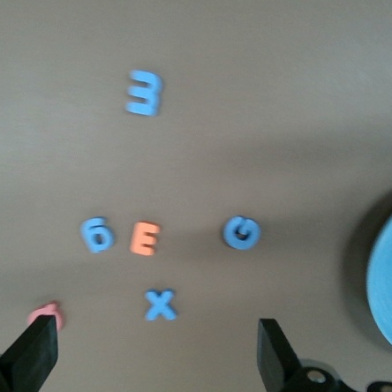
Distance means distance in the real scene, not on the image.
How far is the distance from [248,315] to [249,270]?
0.050 m

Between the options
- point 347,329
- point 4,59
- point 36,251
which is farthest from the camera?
point 347,329

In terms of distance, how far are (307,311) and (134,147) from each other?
24.2cm

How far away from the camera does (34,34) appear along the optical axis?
30.1cm

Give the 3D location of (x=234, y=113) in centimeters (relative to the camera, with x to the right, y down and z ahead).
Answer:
(3.5, -7.6, 31.9)

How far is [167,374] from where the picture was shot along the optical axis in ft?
1.194

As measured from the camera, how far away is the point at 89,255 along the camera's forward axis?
1.110ft

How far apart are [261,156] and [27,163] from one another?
8.78 inches

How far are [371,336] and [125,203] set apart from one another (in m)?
0.292

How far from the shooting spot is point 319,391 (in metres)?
0.098

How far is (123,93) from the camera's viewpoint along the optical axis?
31.3 centimetres

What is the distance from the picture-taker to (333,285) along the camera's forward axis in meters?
0.351

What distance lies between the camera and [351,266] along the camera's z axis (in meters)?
0.348

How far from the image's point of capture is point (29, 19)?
299 mm

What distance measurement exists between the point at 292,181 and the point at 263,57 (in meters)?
0.116

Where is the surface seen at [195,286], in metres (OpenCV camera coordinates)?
(-0.001, 0.092, 0.347)

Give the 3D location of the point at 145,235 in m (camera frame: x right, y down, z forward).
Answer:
(-0.049, 0.038, 0.329)

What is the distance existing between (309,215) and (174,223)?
13.2 cm

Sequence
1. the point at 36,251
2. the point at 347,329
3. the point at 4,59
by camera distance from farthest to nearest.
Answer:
the point at 347,329 → the point at 36,251 → the point at 4,59

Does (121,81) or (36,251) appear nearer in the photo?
(121,81)

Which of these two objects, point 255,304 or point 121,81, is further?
point 255,304

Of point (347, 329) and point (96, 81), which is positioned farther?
point (347, 329)

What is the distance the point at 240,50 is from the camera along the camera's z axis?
12.21 inches
